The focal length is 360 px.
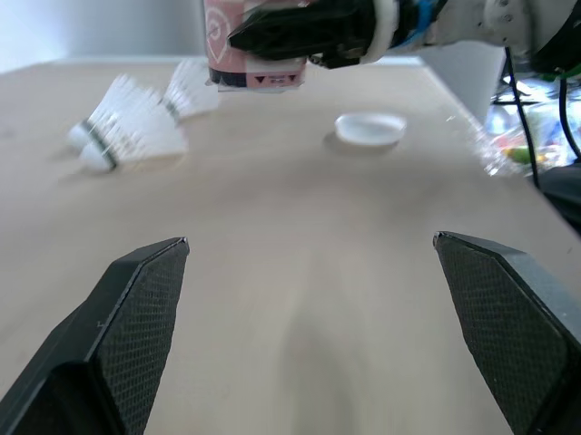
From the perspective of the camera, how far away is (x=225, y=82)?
252 mm

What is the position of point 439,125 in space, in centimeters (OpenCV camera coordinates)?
(16.2, -9.8, 39.1)

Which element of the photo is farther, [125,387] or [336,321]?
[336,321]

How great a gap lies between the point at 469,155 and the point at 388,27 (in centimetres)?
14.1

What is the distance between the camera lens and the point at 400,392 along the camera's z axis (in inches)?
5.27

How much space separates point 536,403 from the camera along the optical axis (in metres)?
0.062

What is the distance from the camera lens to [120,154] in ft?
0.969

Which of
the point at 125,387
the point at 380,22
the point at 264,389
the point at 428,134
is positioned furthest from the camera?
the point at 428,134

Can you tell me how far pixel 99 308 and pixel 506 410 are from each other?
8.0 centimetres

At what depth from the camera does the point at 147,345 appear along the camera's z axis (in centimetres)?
7.2

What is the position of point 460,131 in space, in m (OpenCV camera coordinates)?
(0.177, -0.087, 0.374)

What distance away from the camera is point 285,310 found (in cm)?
17.2

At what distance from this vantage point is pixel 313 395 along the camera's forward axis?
5.33 inches

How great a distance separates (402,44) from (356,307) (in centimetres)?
21.8

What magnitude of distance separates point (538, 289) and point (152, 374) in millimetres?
78

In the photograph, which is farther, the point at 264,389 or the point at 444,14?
the point at 444,14

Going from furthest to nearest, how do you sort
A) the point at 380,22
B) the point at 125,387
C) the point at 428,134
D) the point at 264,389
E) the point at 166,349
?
the point at 428,134 → the point at 380,22 → the point at 264,389 → the point at 166,349 → the point at 125,387

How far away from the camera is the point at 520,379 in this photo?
0.066m

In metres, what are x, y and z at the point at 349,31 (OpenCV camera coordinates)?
(0.039, -0.123, 0.237)

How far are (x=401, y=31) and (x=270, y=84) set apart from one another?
11.0cm

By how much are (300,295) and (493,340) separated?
0.370 feet

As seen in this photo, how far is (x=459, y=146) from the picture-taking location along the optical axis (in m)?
0.340
